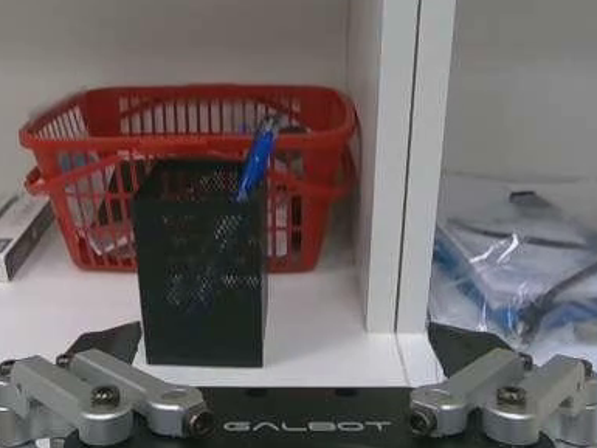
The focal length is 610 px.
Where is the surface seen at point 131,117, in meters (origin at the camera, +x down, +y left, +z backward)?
(-0.104, 0.163, -0.575)

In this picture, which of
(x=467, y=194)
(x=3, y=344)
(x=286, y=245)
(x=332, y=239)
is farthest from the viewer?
(x=467, y=194)

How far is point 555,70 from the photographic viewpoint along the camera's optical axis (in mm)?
579

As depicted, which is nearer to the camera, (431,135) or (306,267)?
(431,135)

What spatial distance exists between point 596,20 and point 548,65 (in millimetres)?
55

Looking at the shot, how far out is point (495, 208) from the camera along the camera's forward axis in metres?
0.52

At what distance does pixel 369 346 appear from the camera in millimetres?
396

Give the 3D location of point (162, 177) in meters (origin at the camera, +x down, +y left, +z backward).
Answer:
(-0.030, 0.088, -0.387)

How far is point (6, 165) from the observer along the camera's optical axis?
610mm

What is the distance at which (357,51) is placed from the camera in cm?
46.4

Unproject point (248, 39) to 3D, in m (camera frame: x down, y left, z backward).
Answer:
(-0.173, 0.047, -0.559)

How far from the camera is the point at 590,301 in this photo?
39.1 cm

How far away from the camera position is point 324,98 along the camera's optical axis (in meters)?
0.56

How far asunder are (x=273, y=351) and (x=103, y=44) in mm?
349

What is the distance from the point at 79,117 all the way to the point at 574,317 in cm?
42.8

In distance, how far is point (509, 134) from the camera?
605mm

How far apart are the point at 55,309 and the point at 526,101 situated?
0.46 m

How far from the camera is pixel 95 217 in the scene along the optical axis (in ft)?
1.47

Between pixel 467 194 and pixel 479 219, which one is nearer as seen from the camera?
pixel 479 219

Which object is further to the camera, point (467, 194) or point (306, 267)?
point (467, 194)

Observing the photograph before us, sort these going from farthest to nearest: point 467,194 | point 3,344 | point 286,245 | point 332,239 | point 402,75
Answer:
point 467,194, point 332,239, point 286,245, point 3,344, point 402,75

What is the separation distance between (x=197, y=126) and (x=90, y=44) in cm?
12.9

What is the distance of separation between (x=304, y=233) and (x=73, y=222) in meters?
0.18
